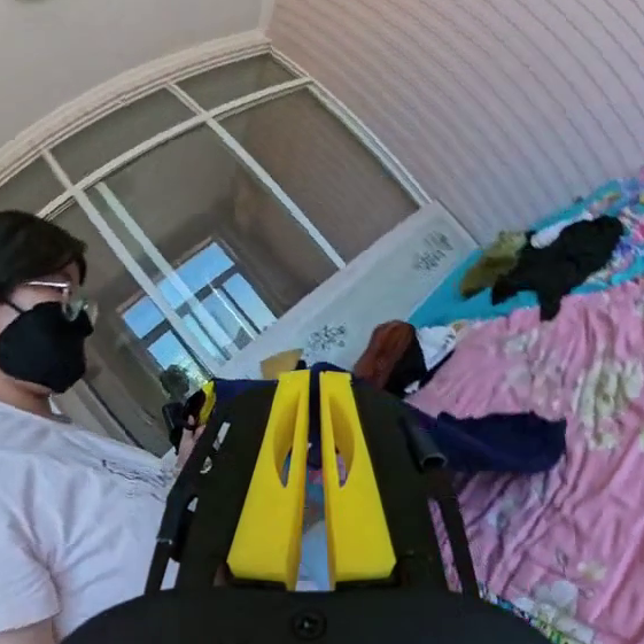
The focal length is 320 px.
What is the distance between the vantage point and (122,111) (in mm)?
1447

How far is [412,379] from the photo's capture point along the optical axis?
3.050 feet

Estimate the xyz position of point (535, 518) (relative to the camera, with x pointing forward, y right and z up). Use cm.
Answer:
(34.9, 31.6, -26.7)

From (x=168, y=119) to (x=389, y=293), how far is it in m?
1.597

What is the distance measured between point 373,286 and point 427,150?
3.253ft

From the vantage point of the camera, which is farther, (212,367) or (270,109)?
(270,109)

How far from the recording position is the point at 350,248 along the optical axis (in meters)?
1.851

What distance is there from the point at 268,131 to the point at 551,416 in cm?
204.6

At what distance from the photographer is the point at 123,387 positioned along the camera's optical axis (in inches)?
50.33

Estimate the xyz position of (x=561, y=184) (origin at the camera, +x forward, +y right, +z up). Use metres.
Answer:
(1.372, 1.257, 0.768)

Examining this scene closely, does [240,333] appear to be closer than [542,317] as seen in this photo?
No

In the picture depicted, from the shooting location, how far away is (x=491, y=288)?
125.4 centimetres

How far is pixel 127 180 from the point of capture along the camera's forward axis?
4.663 feet

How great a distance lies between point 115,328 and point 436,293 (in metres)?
1.624

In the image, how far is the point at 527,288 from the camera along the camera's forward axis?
98.1 cm

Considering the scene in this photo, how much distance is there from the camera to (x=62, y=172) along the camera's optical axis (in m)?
1.268

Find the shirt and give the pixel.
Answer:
(493, 441)
